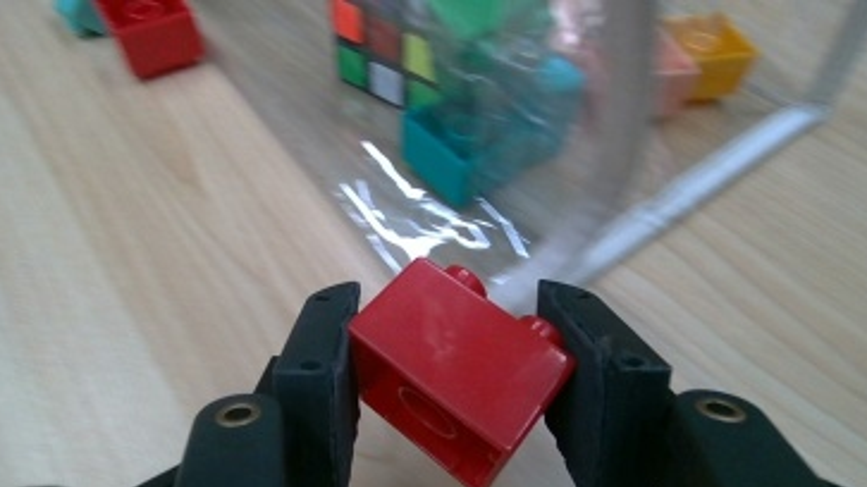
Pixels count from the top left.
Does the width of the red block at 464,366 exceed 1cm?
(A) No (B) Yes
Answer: B
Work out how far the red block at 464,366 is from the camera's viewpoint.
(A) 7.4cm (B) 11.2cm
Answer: A
